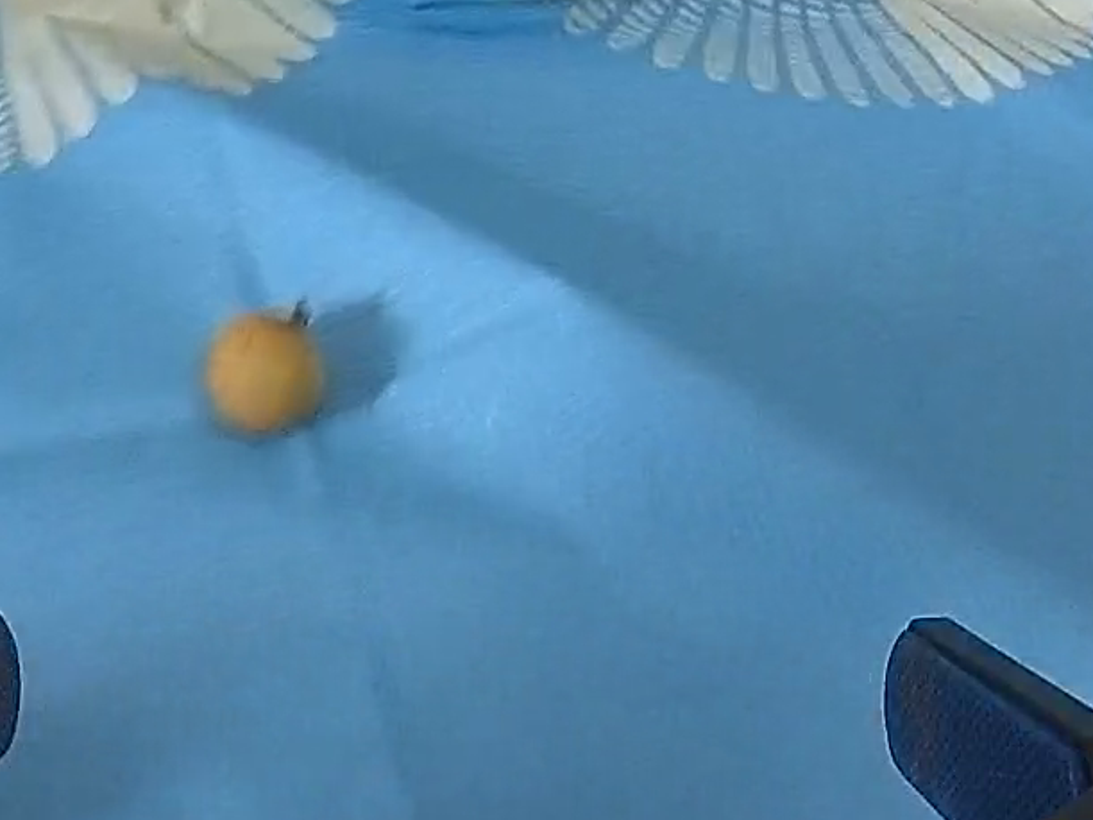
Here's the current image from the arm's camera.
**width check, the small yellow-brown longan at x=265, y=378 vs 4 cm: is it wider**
no

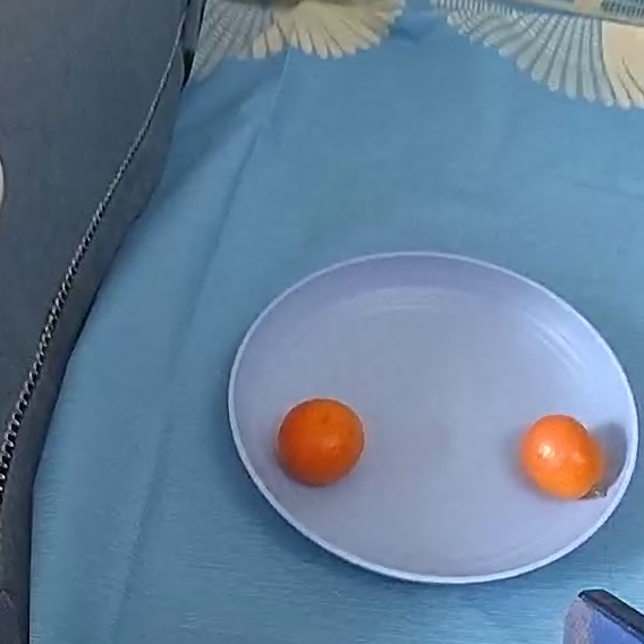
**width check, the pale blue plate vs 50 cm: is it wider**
no

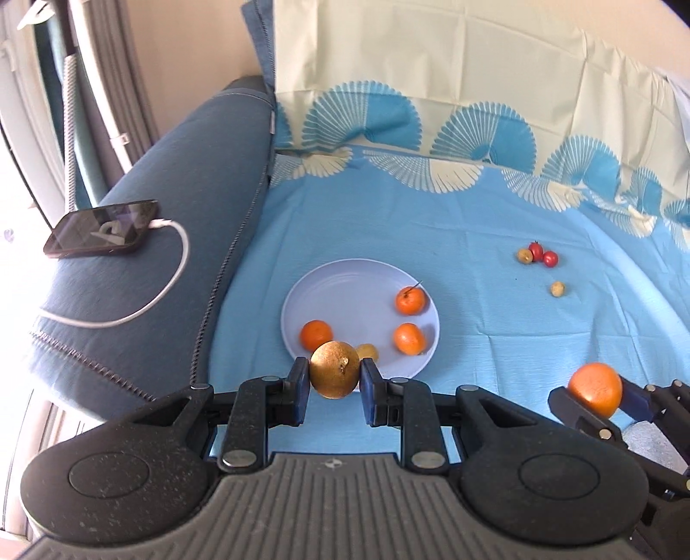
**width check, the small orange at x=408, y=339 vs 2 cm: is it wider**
yes

